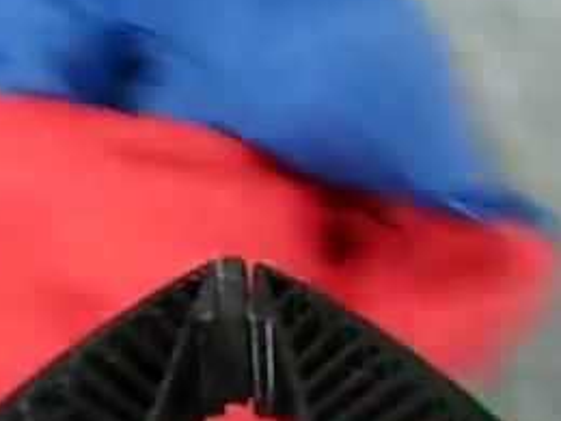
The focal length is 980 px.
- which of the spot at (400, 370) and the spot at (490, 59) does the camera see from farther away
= spot at (490, 59)
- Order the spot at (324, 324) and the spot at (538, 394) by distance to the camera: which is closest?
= spot at (324, 324)
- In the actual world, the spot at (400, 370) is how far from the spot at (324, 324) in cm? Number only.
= 1.4
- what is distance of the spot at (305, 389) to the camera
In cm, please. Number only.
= 10.6
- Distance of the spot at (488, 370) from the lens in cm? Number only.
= 30.7
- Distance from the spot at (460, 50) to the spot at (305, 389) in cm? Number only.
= 22.9
